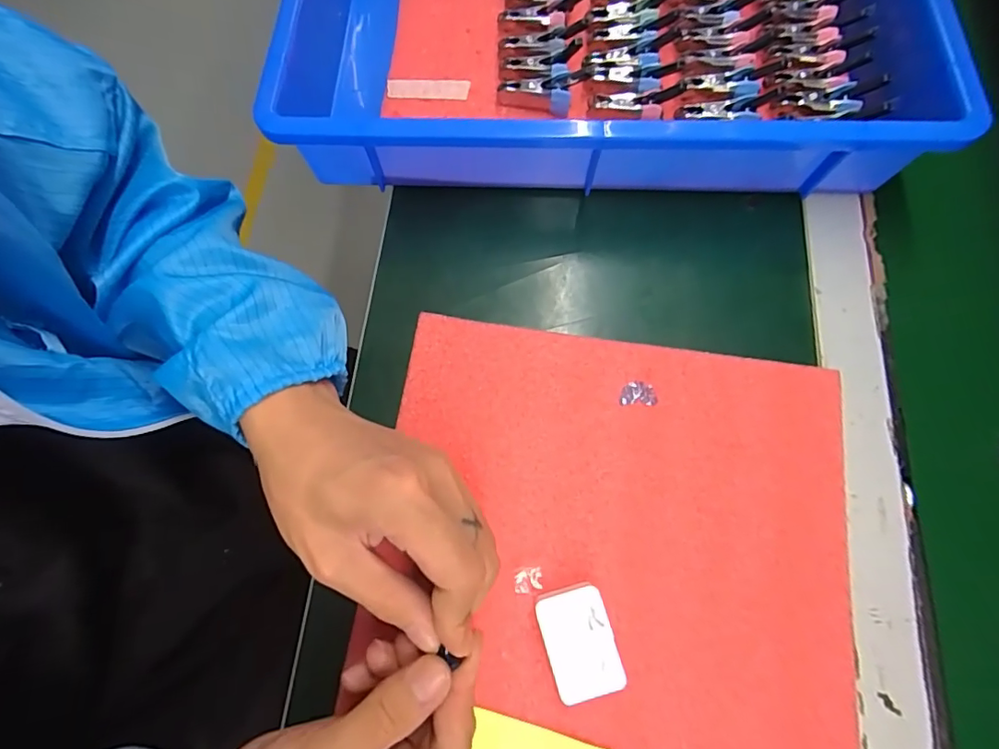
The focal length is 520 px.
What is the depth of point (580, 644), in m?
0.27
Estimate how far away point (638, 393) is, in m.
0.32
